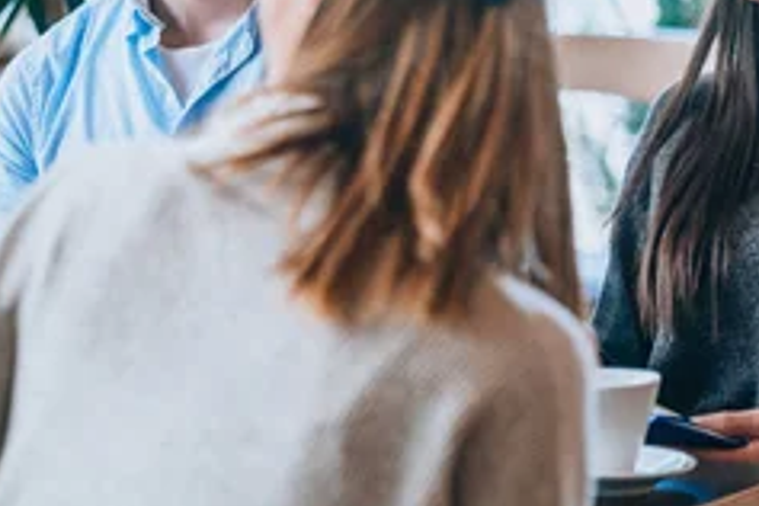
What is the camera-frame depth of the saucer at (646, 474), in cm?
348.7
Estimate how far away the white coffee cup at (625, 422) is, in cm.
348.0
